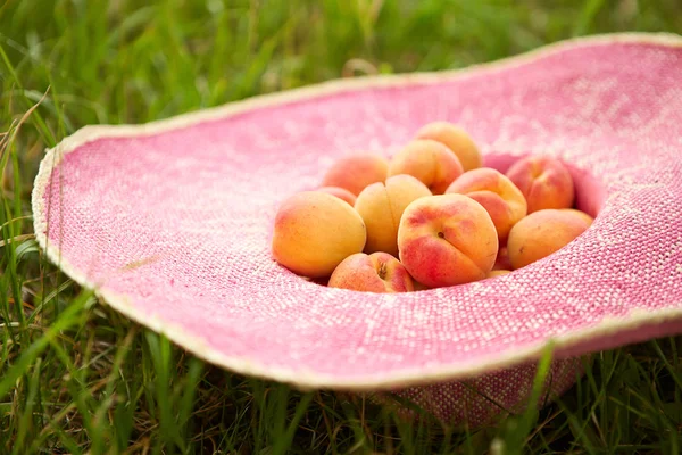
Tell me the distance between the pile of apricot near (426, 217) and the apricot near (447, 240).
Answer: 1.5 centimetres
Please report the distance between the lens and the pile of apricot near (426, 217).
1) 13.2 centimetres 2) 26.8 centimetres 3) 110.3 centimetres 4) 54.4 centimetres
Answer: 4
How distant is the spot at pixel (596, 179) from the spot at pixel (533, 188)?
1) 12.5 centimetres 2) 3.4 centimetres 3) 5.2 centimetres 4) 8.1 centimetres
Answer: 2
